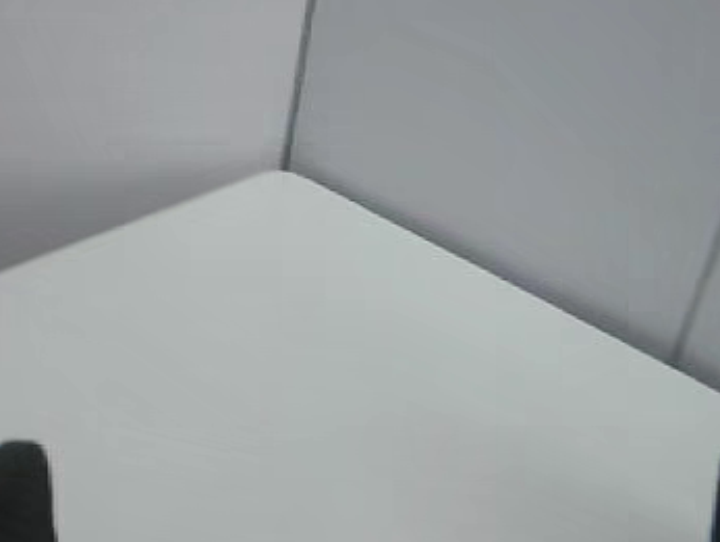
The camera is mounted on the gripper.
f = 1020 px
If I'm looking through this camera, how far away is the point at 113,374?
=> 64.8 centimeters.
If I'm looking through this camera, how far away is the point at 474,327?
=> 78.1 centimeters.
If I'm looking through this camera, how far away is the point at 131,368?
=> 65.7 centimeters.
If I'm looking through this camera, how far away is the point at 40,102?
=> 73.5 centimeters.
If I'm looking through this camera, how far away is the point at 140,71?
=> 78.8 centimeters.
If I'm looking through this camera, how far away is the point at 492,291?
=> 83.2 centimeters.
